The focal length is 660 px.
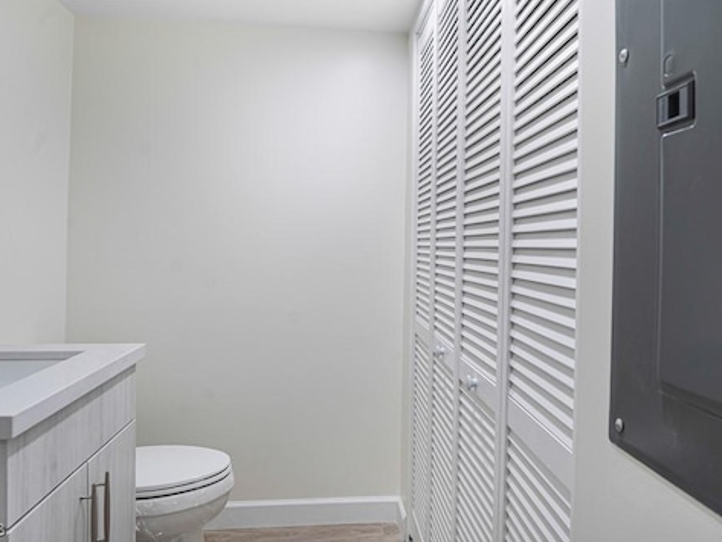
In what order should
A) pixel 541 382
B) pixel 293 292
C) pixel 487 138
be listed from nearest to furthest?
pixel 541 382 → pixel 487 138 → pixel 293 292

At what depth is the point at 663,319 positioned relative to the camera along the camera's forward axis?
0.57 metres

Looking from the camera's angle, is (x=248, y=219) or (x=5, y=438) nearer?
(x=5, y=438)

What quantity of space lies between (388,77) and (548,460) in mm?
2117

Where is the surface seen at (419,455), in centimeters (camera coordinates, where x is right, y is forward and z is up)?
(21, 236, -66)

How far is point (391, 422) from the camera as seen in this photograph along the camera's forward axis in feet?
9.35

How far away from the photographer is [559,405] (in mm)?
981

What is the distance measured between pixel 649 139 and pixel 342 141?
227cm

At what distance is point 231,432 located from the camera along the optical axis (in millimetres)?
2795

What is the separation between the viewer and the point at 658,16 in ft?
1.89

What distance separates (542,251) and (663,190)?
51 centimetres

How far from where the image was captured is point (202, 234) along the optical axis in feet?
9.08

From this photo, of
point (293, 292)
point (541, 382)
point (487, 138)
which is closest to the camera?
point (541, 382)

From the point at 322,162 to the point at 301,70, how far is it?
39cm

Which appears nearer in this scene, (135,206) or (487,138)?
(487,138)

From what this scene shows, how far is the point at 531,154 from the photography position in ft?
3.71

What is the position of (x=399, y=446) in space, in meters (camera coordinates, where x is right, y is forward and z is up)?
(0.17, 2.86, -0.76)

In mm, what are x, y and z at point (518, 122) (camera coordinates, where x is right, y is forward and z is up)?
(291, 1202, 274)

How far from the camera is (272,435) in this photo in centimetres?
281

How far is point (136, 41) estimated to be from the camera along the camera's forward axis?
273 centimetres

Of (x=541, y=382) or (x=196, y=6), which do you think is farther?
(x=196, y=6)

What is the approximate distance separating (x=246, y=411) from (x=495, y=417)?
66.4 inches

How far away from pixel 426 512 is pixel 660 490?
165 centimetres
